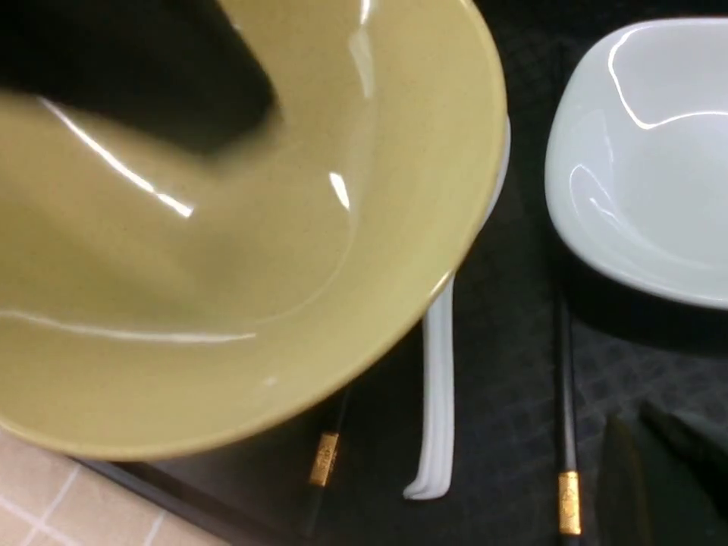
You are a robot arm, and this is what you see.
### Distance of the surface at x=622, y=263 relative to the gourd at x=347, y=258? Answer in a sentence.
This image doesn't seem to have a gourd in it.

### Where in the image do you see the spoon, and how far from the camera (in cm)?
x=438, y=379, 26.8 centimetres

